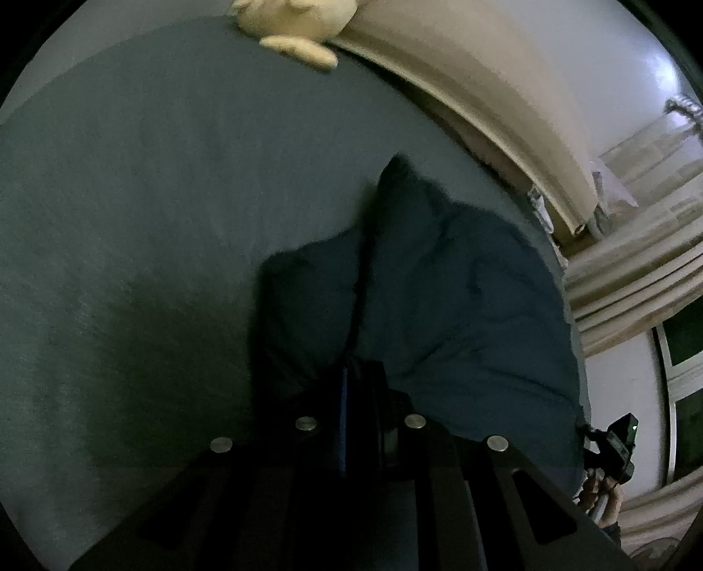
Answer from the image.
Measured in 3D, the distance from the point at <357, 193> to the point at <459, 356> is 14.9 cm.
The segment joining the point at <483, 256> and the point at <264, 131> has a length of 20.3 cm.
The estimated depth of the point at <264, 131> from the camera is 17.5 cm.
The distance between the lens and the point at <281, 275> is 13.2 cm.
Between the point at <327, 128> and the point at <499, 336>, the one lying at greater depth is the point at <327, 128>.
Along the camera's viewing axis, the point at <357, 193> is 21.0 cm out.
